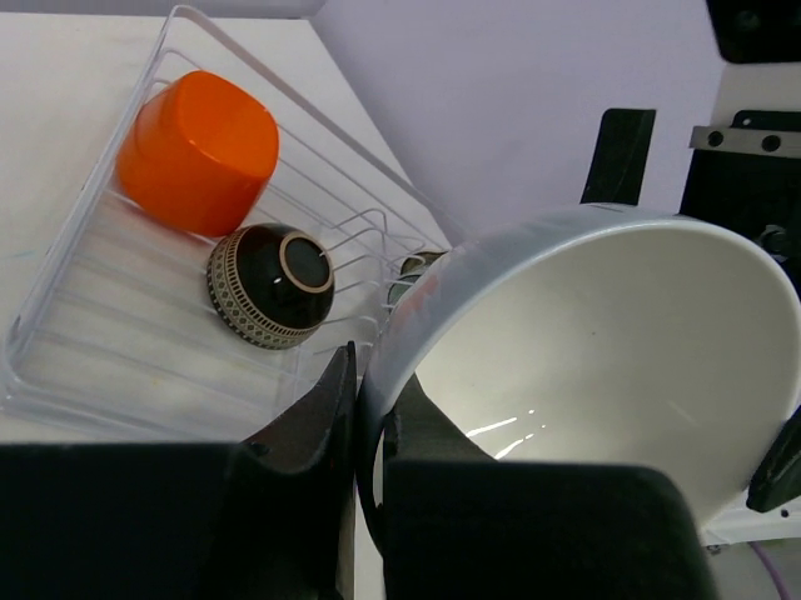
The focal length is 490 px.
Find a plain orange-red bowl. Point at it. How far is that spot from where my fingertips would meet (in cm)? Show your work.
Where the fingertips would meet: pixel (379, 361), depth: about 14.9 cm
Plain orange-red bowl: pixel (198, 153), depth: about 34.0 cm
Forward = object depth - fingertip depth = 34.0 - 14.9 = 19.1 cm
Right of the fingertips: about -13.4 cm
Down from the fingertips: about -12.3 cm
Total distance = sqrt(forward^2 + right^2 + down^2) = sqrt(19.1^2 + (-13.4)^2 + (-12.3)^2) = 26.4 cm
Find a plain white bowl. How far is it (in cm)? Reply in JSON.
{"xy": [593, 331], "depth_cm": 16.4}
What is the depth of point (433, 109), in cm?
72.4
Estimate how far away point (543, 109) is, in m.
0.66
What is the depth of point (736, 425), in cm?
15.7
